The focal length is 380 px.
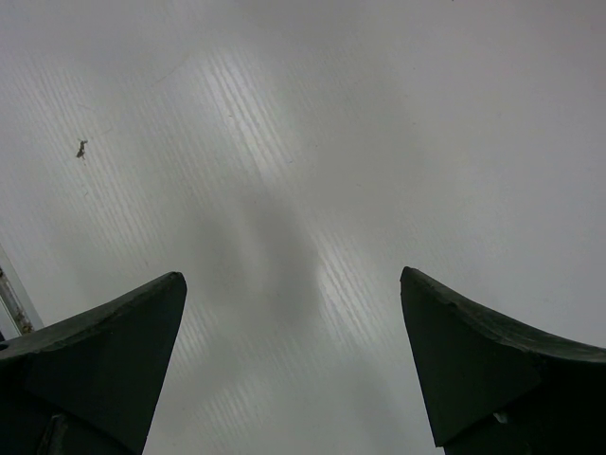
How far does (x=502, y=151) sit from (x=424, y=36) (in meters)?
0.101

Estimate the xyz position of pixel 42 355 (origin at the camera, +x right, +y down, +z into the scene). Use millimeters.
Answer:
(-50, 24, 70)

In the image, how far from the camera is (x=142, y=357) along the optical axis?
0.110 metres

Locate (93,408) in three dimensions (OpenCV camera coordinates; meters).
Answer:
(-0.049, 0.041, 0.085)

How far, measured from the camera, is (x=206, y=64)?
0.251 meters

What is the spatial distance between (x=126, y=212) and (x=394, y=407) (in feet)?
0.737

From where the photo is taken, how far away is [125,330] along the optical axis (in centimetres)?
10.0

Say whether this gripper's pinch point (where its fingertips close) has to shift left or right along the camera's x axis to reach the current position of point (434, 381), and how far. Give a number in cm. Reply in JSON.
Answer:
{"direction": "right", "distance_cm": 4.4}

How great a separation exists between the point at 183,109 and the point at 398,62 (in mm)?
154

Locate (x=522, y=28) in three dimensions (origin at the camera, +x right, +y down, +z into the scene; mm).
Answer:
(164, -152, 279)

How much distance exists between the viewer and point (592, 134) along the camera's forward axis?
0.931 ft

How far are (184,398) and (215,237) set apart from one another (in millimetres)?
107

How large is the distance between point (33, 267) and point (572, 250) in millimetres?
377

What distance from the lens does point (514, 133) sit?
0.276m

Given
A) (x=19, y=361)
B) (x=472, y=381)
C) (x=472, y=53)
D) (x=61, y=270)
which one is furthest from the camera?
(x=472, y=53)

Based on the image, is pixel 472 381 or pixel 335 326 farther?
pixel 335 326

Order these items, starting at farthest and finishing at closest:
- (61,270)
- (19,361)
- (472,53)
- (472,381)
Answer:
(472,53), (61,270), (472,381), (19,361)

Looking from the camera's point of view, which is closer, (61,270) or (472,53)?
(61,270)

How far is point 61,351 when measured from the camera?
0.244 ft

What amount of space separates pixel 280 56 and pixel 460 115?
0.446 ft

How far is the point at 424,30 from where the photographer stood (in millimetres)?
270

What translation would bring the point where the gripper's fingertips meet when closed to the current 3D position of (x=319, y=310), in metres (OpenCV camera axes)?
(0.015, 0.035, 0.107)

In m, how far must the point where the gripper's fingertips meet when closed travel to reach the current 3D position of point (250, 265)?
0.106

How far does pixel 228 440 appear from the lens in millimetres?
246

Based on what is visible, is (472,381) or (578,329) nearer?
(472,381)

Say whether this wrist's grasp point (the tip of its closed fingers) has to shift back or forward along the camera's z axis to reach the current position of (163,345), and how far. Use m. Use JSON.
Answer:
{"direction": "back", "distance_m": 0.024}

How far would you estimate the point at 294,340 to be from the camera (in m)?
0.253
